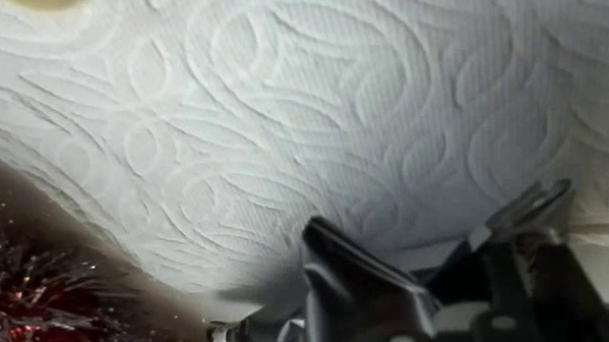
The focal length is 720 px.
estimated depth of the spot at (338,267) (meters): 0.18
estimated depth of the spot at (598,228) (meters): 0.20
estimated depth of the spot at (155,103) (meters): 0.20
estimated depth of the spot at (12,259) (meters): 0.27
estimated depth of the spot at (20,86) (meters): 0.21
